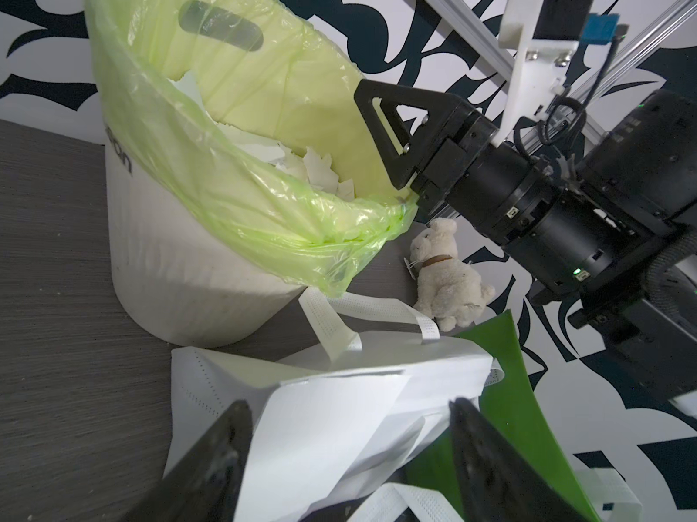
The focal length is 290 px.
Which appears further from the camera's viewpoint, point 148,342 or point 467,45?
point 467,45

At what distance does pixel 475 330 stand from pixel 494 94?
500 mm

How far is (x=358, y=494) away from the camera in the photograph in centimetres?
24.8

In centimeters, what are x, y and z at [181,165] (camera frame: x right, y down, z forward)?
(-8.9, -4.8, 15.3)

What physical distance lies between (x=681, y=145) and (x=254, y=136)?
37.8cm

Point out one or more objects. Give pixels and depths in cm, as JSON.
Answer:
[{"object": "white bin", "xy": [173, 279], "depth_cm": 23.2}]

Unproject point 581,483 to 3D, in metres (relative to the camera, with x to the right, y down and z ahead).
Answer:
(0.222, 0.200, 0.288)

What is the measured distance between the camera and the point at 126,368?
12.55 inches

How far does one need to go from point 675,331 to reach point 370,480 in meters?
0.23

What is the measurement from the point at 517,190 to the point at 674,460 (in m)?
0.73

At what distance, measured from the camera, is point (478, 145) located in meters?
0.18

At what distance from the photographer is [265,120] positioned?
14.95 inches

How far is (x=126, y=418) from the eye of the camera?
29.9 cm

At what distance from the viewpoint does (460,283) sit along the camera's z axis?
0.63 metres

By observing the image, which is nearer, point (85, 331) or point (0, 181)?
point (85, 331)

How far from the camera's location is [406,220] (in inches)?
9.06

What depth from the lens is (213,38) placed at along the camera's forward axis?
0.958ft

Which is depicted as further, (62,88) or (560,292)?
(62,88)
